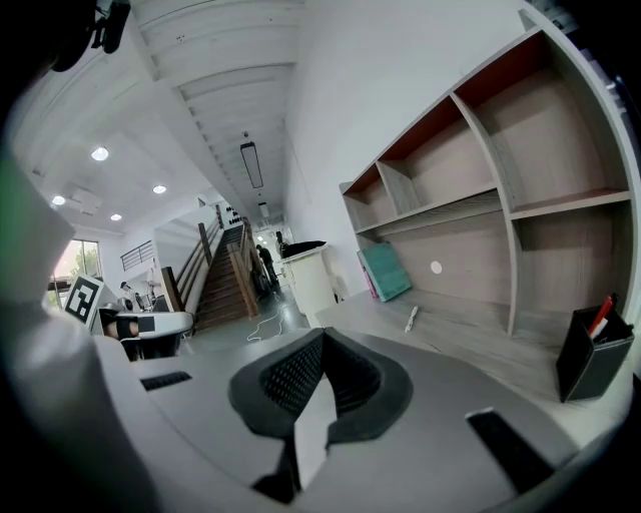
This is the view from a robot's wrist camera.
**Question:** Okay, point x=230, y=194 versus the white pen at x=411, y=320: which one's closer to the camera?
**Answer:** The white pen at x=411, y=320

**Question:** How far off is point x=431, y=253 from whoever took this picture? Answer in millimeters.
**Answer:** Approx. 514 millimeters

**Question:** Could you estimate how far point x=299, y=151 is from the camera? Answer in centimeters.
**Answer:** Approx. 151.7 centimeters

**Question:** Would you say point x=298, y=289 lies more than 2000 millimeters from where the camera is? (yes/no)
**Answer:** No

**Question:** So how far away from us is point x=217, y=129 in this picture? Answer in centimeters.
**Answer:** Approx. 134.3 centimeters

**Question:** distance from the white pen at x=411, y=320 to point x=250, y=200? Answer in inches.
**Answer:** Approx. 172.5 inches

